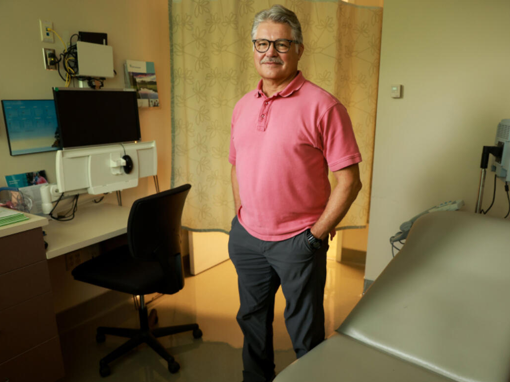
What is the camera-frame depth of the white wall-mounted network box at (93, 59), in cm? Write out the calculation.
Opposite edges: (77, 59), (113, 59)
Real span parallel to the image plane ≈ 20.2 cm
Span in the image = 113 − 77 = 36 px
Focal length ≈ 390 px
Distance from the camera = focal length × real span / span in the image = 390 × 20.2 / 36 = 218.8 cm
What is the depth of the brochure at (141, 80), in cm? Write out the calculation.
Opposite edges: (138, 60), (143, 107)
Real span parallel to the image plane ≈ 31.0 cm
Span in the image = √((143 − 138)² + (107 − 60)²) = 47 px
Distance from the camera = focal length × real span / span in the image = 390 × 31.0 / 47 = 257.2 cm
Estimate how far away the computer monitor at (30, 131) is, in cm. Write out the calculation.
Opposite edges: (5, 127), (57, 127)
Real span parallel to the image plane ≈ 26.8 cm
Span in the image = 57 − 5 = 52 px
Distance from the camera = focal length × real span / span in the image = 390 × 26.8 / 52 = 201.0 cm
